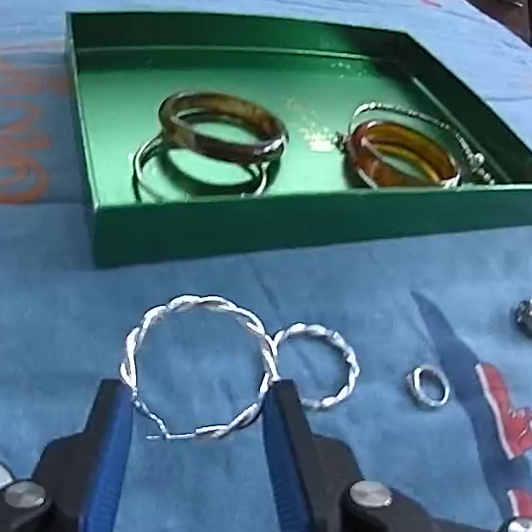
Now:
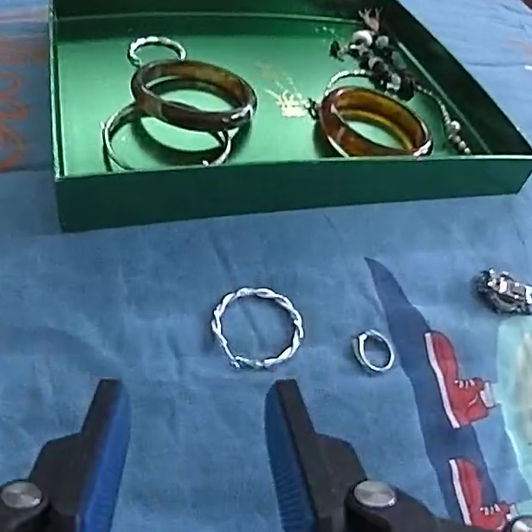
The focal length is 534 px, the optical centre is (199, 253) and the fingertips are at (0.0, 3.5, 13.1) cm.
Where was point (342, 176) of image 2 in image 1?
[378, 208]
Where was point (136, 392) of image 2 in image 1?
[189, 440]
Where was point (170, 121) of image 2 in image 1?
[203, 153]
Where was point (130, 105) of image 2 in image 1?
[158, 136]
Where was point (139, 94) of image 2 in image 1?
[168, 125]
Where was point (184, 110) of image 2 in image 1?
[216, 142]
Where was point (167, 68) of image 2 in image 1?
[194, 99]
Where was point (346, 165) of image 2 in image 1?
[381, 196]
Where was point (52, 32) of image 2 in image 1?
[74, 61]
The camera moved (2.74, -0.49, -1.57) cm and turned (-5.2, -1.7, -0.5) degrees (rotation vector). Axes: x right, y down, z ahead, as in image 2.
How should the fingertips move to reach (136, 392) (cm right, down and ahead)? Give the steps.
Match in image 1: (189, 440)
Lens distortion: small
With the camera's turn undone = (189, 440) rotated by (5.2, 1.7, 0.5) degrees = (204, 387)
Shift in x = 204 - 136 = 68 px
Pixels from centre = 204 - 199 = 5 px
Depth = (focal length × move right - pixels from centre × move ahead) / shift = (534 × 2.74 - 5 × (-1.57)) / 68 = (1463.16 - (-7.85)) / 68 = 1471.01 / 68 = 21.6 cm
Right of the camera ≈ -2.6 cm
Down from the camera ≈ 5.8 cm
Offset = (right, down, depth) - fingertips = (-2.6, 5.8, 21.6) - (0.0, 3.5, 13.1) = (-2.6, 2.3, 8.5) cm
Between the fingers? no
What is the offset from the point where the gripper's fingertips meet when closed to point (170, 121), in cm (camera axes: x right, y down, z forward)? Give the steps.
Match in image 1: (203, 153)
Lens distortion: small
With the camera's turn undone = (203, 153) rotated by (5.2, 1.7, 0.5) degrees = (220, 102)
Shift in x = 220 - 170 = 50 px
Pixels from centre = 220 - 199 = 21 px
Depth = (focal length × move right - pixels from centre × move ahead) / shift = (534 × 2.74 - 21 × (-1.57)) / 50 = (1463.16 - (-32.97)) / 50 = 1496.13 / 50 = 29.9 cm
Right of the camera ≈ -1.7 cm
Down from the camera ≈ -7.5 cm
Offset = (right, down, depth) - fingertips = (-1.7, -7.5, 29.9) - (0.0, 3.5, 13.1) = (-1.7, -11.0, 16.8) cm
Between the fingers? no
